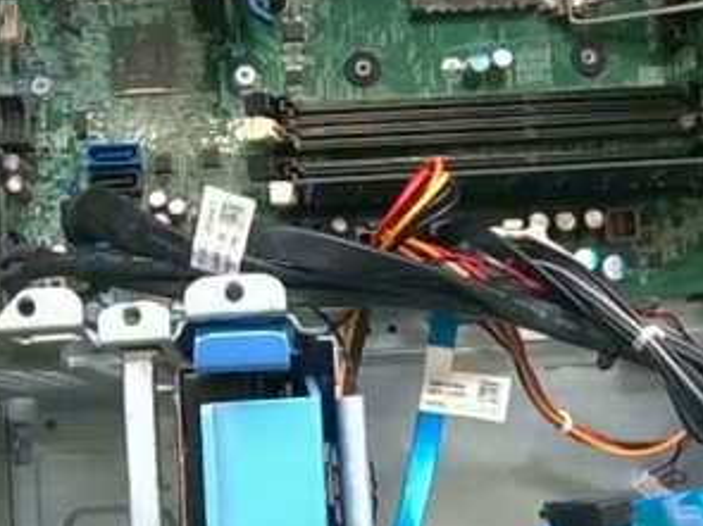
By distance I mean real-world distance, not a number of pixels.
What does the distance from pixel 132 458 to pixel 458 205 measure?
0.174 meters

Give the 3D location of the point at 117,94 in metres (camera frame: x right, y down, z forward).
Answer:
(-0.077, -0.055, 0.314)

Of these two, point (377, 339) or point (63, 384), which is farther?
point (377, 339)

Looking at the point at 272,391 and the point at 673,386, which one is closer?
the point at 272,391

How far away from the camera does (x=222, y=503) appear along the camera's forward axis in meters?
0.159

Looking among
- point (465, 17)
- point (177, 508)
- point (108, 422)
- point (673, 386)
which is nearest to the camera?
point (177, 508)

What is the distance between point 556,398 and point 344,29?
5.60 inches

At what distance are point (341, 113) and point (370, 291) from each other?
89mm

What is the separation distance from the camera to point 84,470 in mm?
306

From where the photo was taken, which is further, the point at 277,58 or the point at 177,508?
the point at 277,58

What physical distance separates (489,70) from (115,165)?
0.127 meters

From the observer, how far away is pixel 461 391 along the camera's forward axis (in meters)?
0.267

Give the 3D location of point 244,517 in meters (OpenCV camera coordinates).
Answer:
(-0.019, 0.044, 0.159)

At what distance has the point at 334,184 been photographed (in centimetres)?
28.5

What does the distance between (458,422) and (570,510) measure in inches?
5.05

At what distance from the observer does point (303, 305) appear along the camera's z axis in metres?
0.250

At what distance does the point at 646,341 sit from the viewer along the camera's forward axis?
0.248 m

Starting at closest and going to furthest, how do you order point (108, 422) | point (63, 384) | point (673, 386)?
point (673, 386)
point (63, 384)
point (108, 422)

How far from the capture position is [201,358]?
15.9 cm

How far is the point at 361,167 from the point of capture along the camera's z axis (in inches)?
12.18

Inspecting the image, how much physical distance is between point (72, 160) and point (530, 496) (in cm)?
19.0

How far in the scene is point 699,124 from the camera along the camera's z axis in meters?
0.322

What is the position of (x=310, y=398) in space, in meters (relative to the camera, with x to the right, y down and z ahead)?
(-0.007, 0.024, 0.166)
